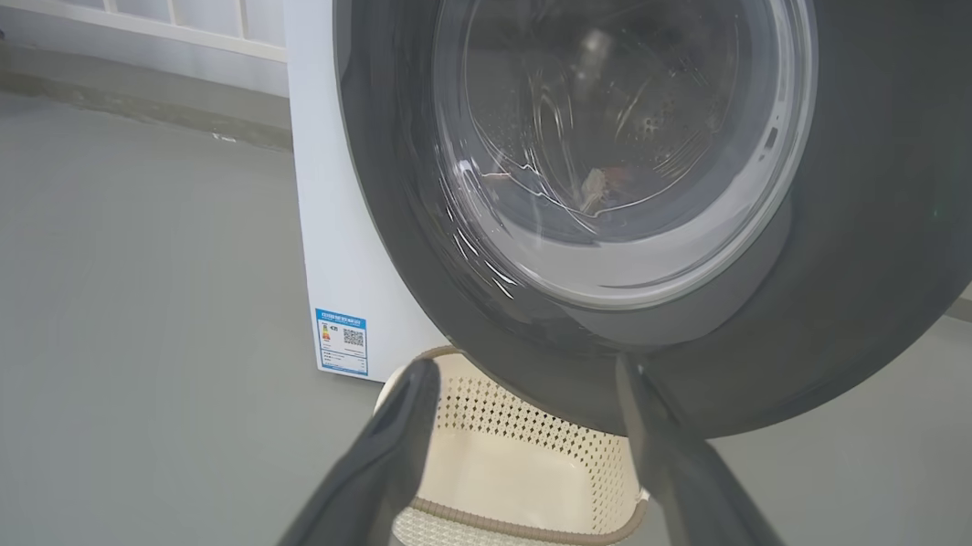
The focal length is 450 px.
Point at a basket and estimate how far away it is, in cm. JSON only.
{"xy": [530, 498], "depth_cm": 54.4}
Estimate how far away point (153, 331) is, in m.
0.61
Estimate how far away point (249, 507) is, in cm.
46.0
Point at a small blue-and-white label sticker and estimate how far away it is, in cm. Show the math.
Position in the image: (340, 327)
Opposite edges: (319, 342), (366, 341)
Span in the image = sqrt((366 - 319)**2 + (342 - 341)**2) = 47 px
Real span ~ 6.2 cm
Depth = focal length * real span / span in the image = 450 * 6.2 / 47 = 59.4 cm
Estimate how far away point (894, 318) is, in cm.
22.3
